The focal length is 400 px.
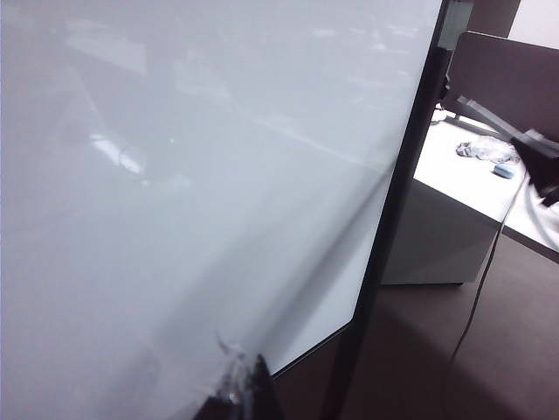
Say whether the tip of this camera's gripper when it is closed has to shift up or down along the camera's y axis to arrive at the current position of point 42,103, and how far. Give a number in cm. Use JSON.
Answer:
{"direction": "up", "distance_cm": 10.4}

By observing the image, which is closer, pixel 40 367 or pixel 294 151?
pixel 40 367

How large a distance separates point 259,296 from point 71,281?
9.43 inches

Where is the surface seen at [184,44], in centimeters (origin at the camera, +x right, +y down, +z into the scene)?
(-7.4, -12.1, 28.9)

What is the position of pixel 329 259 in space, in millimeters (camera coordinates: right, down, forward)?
(63, 72, 587)

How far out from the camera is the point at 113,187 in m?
0.302

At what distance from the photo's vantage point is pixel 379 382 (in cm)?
148.0

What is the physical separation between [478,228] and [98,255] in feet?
6.027

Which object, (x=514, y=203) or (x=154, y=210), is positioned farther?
(x=514, y=203)

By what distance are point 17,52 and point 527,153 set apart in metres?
0.526

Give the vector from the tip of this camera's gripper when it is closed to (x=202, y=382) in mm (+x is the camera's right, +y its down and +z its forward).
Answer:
(-97, 177, 404)

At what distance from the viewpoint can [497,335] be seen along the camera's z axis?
5.791 feet

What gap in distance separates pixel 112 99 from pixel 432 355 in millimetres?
1667

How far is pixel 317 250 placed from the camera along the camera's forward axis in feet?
1.812

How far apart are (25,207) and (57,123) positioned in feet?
0.199

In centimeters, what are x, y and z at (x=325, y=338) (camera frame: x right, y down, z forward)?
(6.8, 22.6, 70.7)

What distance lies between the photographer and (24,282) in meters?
0.288

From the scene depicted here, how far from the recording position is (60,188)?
27.6cm

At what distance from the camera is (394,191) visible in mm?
617

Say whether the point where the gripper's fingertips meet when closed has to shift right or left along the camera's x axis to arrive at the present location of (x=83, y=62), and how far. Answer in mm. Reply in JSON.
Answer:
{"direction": "left", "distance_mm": 118}

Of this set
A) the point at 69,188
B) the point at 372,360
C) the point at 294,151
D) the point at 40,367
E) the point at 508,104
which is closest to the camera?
the point at 69,188

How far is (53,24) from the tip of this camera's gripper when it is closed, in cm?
23.6

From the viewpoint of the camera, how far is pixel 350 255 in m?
0.631

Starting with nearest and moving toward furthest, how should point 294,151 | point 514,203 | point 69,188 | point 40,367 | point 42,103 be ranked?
point 42,103 → point 69,188 → point 40,367 → point 294,151 → point 514,203

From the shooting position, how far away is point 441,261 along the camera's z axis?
1918 millimetres

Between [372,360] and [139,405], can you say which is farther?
[372,360]

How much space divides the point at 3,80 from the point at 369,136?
39.3 cm
